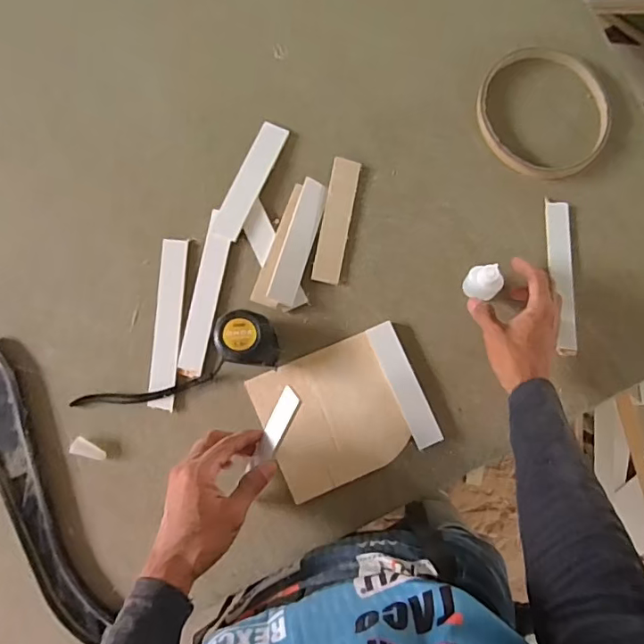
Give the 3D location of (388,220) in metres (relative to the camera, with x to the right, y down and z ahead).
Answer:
(0.083, -0.116, 0.627)

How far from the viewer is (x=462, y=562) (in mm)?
439

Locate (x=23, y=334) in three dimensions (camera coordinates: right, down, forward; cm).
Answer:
(-31.8, 2.0, 63.0)

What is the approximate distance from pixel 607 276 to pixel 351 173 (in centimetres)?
33.5

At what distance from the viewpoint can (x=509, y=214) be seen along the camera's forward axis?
2.035 feet

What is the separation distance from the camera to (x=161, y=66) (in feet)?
2.188

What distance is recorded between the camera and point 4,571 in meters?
0.566

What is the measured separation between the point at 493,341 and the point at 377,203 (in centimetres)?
22.3

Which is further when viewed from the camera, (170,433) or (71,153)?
(71,153)

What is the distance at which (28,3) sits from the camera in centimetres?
68.5

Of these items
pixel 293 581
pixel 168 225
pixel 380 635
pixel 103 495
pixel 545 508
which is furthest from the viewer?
pixel 168 225

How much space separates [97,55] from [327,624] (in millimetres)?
655

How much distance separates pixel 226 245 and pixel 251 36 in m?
0.249

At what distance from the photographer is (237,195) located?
2.089 ft

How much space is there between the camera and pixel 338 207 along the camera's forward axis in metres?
0.629

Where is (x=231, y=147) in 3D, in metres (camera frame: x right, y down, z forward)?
(-0.098, -0.198, 0.659)

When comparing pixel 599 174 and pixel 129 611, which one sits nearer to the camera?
pixel 129 611

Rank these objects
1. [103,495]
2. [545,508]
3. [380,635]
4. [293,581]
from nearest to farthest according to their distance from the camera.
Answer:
[380,635] < [545,508] < [293,581] < [103,495]

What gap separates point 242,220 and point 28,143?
257mm

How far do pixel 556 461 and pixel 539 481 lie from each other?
0.023m

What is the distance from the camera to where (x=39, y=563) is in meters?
0.563

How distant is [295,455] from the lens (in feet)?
1.861

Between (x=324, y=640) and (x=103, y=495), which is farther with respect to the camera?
(x=103, y=495)
